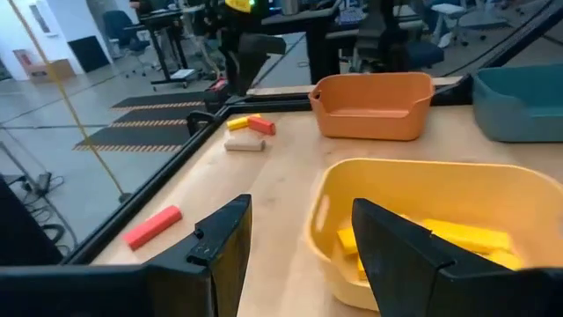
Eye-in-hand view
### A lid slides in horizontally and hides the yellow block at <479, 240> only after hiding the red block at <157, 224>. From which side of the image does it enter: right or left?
Left.

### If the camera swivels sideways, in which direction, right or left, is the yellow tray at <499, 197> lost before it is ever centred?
Left.

